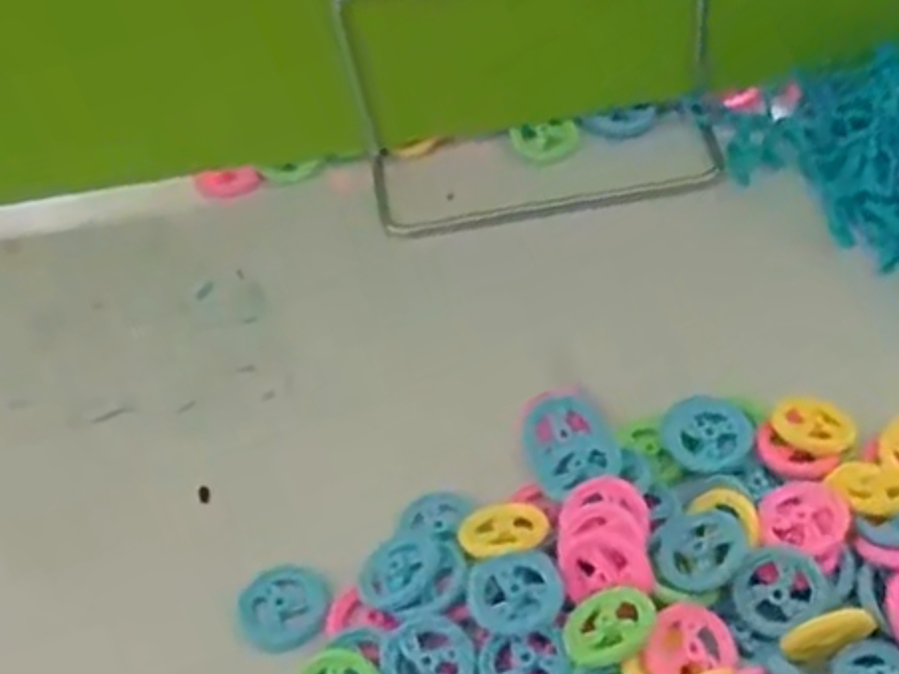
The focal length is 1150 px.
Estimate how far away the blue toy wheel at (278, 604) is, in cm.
38.2
